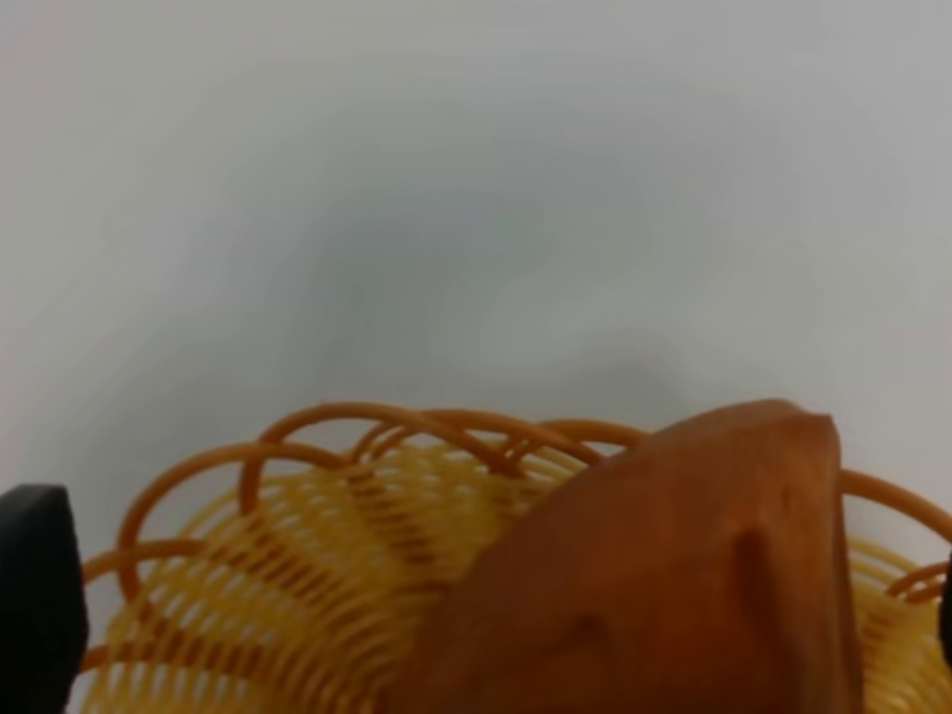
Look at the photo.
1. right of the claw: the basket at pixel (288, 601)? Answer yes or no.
No
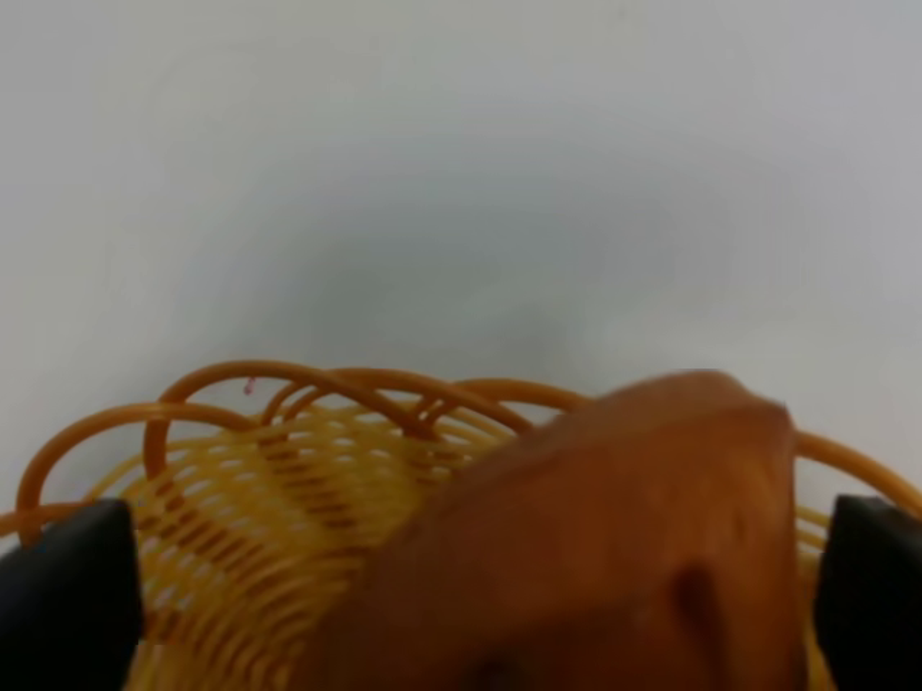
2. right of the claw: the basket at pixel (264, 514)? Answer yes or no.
No
